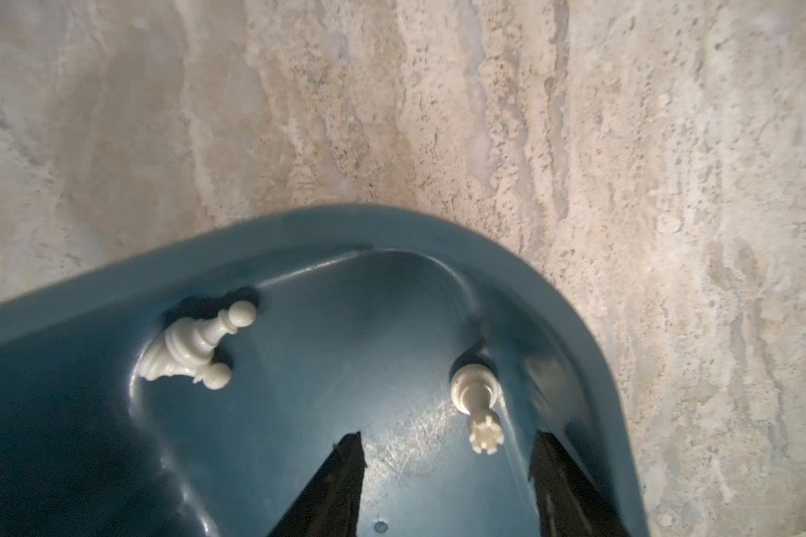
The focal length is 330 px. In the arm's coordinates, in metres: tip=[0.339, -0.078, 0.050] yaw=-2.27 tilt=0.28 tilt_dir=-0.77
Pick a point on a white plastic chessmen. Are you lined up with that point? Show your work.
White plastic chessmen: pixel (475, 386)
Spot straight below the gripper: (441, 382)
Gap right in the image: about 0.012 m
Gap up in the image: about 0.001 m
Image right, in the arm's axes = (cos(yaw), sin(yaw)) = (cos(-2.27), sin(-2.27)) = (-0.644, -0.765)
Image up, in the arm's axes = (-sin(yaw), cos(yaw)) = (0.765, -0.644)
Move = gap right * image right + gap up * image up = 0.012 * (-0.644, -0.765) + 0.001 * (0.765, -0.644) = (-0.007, -0.010) m
New position = tip + move = (0.339, -0.078) + (-0.007, -0.010) = (0.332, -0.088) m
Length of the move = sqrt((-0.007)^2 + (-0.010)^2) = 0.012 m
Lined up (within 0.02 m)? 0.012 < 0.02, so yes
